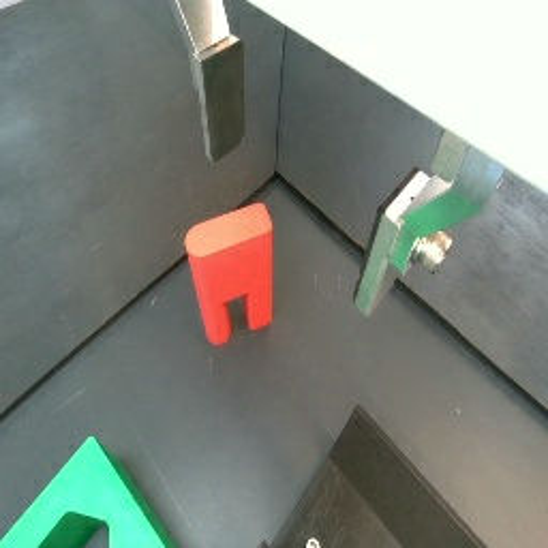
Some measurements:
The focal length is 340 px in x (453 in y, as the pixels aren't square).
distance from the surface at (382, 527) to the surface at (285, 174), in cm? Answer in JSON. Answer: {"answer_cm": 28.8}
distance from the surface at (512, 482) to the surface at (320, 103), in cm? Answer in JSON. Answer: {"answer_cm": 32.2}
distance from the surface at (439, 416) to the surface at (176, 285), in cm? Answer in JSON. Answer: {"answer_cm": 26.2}
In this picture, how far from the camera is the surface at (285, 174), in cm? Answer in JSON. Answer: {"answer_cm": 40.5}
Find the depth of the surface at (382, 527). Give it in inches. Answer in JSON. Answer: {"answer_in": 9.4}
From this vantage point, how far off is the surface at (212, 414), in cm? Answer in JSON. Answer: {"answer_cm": 28.6}
